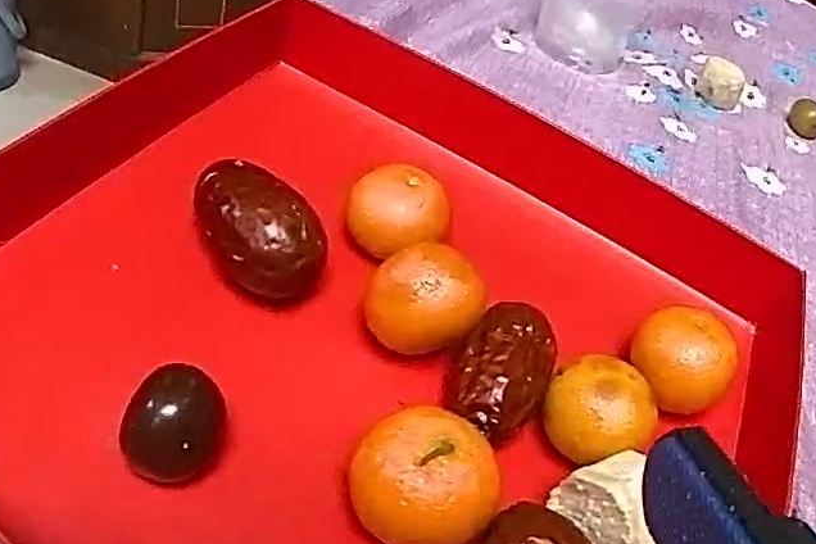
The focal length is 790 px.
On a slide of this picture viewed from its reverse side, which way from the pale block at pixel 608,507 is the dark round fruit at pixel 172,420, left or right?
right
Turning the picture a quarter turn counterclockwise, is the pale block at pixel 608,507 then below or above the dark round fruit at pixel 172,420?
above
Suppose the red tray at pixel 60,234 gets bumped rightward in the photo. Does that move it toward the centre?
yes
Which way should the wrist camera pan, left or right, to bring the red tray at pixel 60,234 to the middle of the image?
left
